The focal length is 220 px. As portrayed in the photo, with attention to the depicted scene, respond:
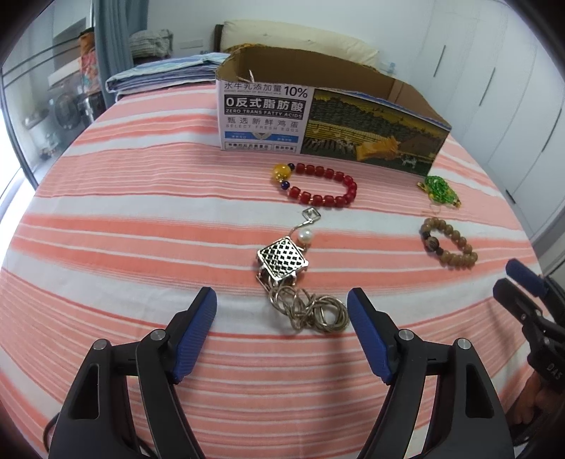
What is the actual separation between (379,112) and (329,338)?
0.208m

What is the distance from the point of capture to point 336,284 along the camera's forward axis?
141 mm

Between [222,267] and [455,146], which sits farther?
[455,146]

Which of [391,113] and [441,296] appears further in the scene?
[391,113]

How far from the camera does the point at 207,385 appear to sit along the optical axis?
93mm

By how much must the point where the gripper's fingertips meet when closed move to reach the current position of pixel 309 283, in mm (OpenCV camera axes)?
(19, -2, 9)

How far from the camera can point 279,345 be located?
0.114 meters

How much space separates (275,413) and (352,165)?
0.241m

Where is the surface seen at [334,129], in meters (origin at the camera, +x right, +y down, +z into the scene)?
(0.055, -0.106, 0.199)

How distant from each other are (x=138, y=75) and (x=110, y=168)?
337 mm

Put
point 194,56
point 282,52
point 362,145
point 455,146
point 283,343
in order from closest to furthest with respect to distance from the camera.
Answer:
1. point 283,343
2. point 362,145
3. point 282,52
4. point 455,146
5. point 194,56

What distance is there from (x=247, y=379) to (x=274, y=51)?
0.409 m

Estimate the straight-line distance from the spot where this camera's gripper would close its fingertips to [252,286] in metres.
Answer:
0.018

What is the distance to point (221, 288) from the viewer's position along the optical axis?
0.129 meters

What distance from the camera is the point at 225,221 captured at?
0.528 ft

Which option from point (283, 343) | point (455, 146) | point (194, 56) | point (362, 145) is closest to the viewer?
point (283, 343)

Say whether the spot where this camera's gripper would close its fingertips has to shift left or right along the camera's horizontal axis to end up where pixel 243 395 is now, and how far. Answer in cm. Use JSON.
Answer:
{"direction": "left", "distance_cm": 2.0}

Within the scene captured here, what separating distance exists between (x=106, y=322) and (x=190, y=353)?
0.265ft

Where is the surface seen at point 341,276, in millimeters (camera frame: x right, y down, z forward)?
(43, 30, 146)

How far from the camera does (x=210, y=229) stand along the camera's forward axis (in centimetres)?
15.5

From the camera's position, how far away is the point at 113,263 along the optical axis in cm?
12.4

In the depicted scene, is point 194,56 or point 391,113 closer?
point 391,113

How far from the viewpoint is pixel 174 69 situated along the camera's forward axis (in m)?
0.332

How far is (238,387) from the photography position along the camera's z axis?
0.095m

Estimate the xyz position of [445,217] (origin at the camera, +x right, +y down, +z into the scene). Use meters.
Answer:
(0.199, -0.020, 0.207)

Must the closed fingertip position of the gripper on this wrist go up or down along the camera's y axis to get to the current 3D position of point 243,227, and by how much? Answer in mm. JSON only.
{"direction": "up", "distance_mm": 39}

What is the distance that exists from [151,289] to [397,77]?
313.7 cm
